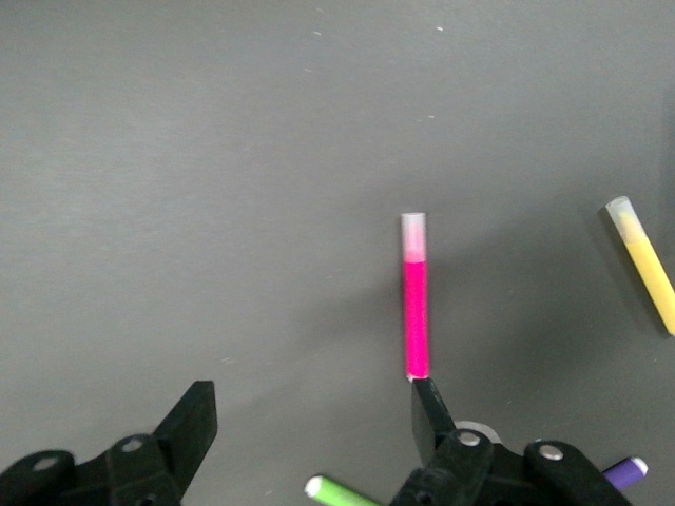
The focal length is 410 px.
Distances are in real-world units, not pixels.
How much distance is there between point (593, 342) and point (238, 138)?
32.2 centimetres

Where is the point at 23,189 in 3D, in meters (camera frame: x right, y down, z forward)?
(-0.217, -0.047, 0.277)

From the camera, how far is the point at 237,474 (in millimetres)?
333

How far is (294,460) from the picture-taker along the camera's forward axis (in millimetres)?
335

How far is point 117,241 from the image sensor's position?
28.9 centimetres

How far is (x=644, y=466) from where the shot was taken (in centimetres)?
35.4

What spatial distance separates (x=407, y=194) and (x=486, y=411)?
0.637ft

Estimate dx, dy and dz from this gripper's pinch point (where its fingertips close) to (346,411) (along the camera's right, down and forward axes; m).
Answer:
(0.015, 0.062, 0.165)

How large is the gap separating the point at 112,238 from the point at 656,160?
0.408 metres

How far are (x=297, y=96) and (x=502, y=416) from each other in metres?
0.302

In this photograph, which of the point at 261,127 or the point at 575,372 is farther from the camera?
the point at 575,372

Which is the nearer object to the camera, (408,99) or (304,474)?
(408,99)

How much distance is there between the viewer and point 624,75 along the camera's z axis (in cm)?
29.5

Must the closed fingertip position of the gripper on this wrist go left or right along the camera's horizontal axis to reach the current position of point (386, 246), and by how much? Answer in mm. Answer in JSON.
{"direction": "right", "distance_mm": 44}

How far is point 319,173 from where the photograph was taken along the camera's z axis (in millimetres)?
291

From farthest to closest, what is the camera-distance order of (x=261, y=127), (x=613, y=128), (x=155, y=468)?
(x=613, y=128)
(x=261, y=127)
(x=155, y=468)

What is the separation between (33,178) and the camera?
0.276 metres

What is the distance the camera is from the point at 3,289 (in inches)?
11.37

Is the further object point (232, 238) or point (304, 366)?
point (304, 366)

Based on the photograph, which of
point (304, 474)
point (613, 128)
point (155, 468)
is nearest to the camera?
point (155, 468)

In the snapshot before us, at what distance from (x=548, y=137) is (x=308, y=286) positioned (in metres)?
0.209

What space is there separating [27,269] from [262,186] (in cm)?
17.6

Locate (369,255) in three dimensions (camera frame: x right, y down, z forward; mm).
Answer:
(22, -1, 306)

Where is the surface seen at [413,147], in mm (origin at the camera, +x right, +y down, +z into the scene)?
(52, -79, 293)

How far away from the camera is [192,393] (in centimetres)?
14.2

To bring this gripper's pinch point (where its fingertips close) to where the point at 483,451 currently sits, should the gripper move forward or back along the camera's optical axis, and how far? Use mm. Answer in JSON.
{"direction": "back", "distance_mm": 60}

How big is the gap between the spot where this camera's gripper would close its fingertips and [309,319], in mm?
149
